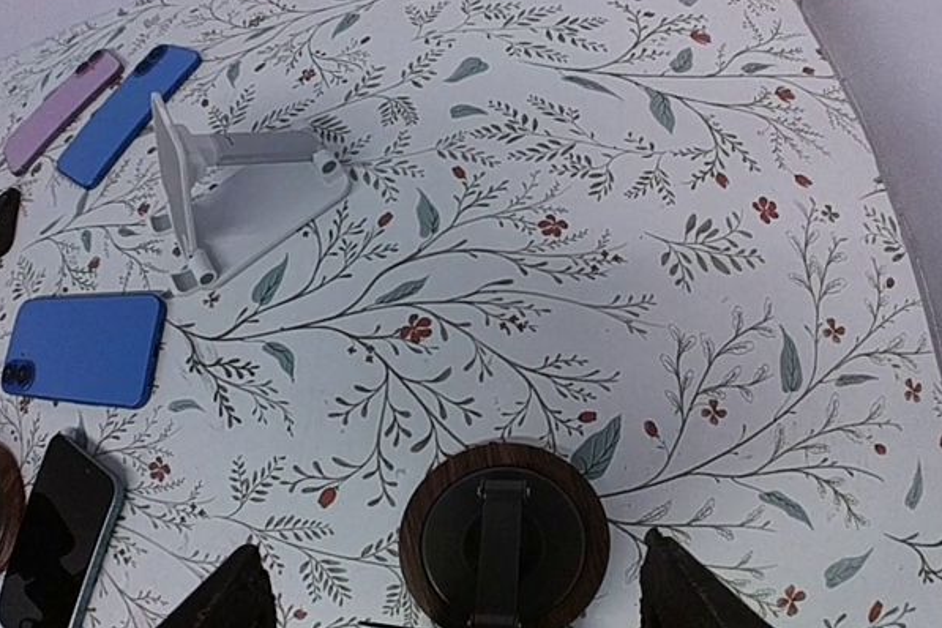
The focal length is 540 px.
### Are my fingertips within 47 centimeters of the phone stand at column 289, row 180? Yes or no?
Yes

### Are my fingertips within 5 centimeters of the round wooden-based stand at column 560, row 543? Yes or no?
No

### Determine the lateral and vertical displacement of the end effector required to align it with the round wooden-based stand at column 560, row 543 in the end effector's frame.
Right: 4.5 centimeters / down: 9.5 centimeters

